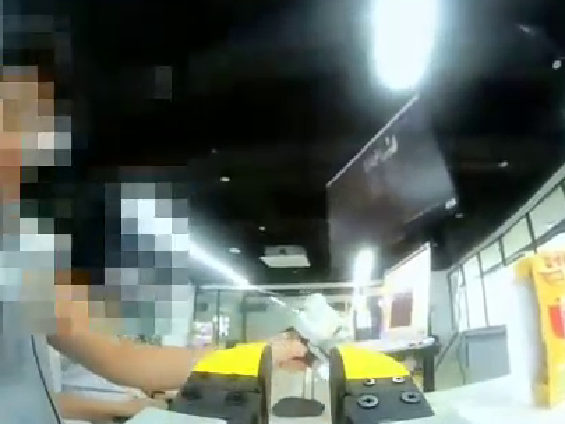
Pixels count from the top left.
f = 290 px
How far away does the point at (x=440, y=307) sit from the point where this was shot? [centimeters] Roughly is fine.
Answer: Its depth is about 429 centimeters.
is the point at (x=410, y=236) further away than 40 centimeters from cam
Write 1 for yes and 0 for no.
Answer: 1
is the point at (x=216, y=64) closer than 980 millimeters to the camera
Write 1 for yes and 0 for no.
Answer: 0
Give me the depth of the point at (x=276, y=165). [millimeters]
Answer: About 2869 millimeters.
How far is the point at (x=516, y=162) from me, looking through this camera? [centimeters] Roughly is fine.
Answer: Roughly 251 centimeters.
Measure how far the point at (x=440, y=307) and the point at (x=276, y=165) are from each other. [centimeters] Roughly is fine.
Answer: My estimate is 372 centimeters.
